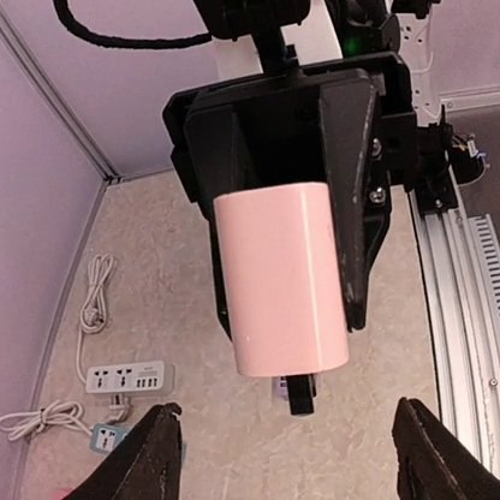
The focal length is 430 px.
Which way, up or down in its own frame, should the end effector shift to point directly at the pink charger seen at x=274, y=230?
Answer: It's up.
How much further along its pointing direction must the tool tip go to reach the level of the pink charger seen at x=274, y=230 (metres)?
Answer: The pink charger seen at x=274, y=230: 0.024 metres.
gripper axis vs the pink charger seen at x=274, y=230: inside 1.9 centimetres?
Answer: no
